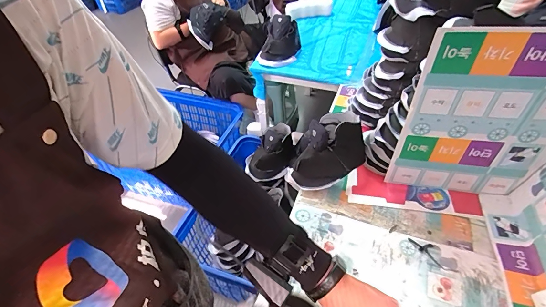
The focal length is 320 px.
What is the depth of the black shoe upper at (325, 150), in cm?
91.2
